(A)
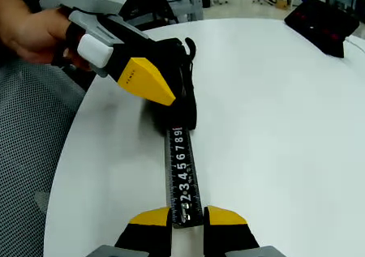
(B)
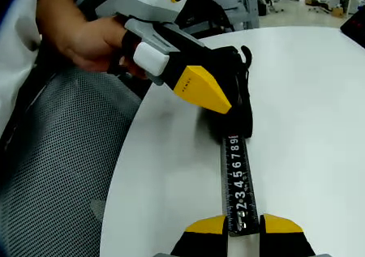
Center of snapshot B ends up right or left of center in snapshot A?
Left.
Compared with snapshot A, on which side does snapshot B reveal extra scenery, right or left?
Left.
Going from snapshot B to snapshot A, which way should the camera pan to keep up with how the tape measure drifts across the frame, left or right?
Left.
